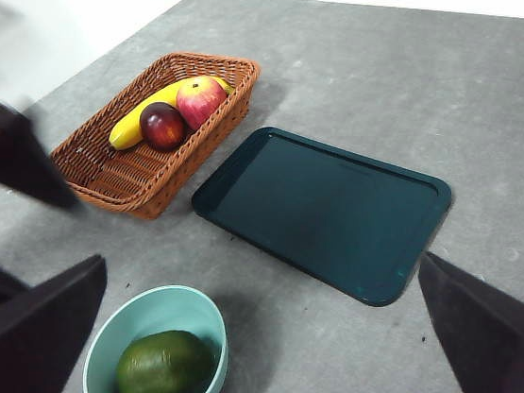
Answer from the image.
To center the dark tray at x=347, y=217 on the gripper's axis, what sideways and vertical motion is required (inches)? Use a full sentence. In the end effector's frame, pointing the fingers straight at the dark tray at x=347, y=217 calls for a shift of 3.6in to the right and 5.8in down.
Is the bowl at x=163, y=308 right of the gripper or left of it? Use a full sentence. Relative to my fingers, the bowl at x=163, y=308 is on my left.
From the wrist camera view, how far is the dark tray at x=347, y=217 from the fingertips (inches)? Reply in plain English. Straight-line range from the fingertips to the dark tray at x=347, y=217: 13.8in.
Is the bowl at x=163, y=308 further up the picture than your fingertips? No.
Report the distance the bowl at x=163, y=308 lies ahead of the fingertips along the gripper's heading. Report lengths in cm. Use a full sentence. Ignoring sideways offset, the bowl at x=163, y=308 is ahead of the fingertips along the gripper's pointing direction by 21.3cm.
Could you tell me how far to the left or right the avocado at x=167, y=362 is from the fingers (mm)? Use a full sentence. The TCP must translate sideways to align with the avocado at x=167, y=362, by 77mm to the left.
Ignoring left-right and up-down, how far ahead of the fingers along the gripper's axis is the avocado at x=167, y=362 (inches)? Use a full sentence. To be level with the avocado at x=167, y=362, the gripper must still advance 6.3in.
